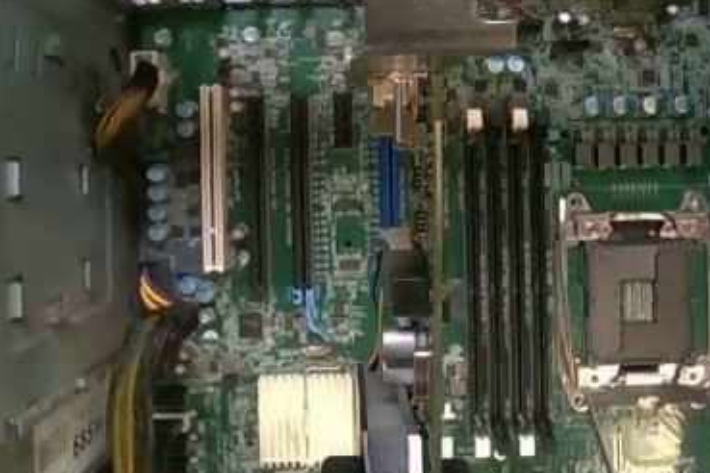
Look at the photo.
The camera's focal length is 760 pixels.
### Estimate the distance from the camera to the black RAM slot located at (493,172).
Depth: 35.3 centimeters.

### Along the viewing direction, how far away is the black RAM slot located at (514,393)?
The depth is 35.0 centimeters.

